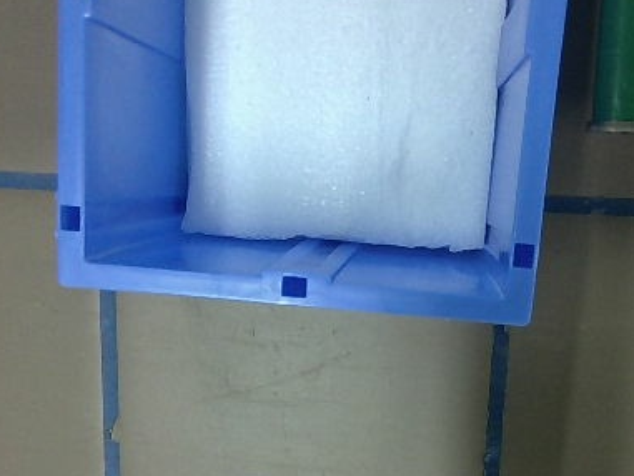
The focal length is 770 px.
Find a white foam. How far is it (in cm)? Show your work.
Pixel: (343, 40)
Edge pixels: (187, 69), (494, 87)
Size in pixels = sqrt((494 - 187)^2 + (87 - 69)^2) = 308 px
Real size: about 16.2 cm
Distance = focal length * real size / size in pixels = 770 * 16.2 / 308 = 40.5 cm
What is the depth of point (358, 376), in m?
0.472
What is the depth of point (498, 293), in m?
0.327
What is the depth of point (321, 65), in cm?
40.6
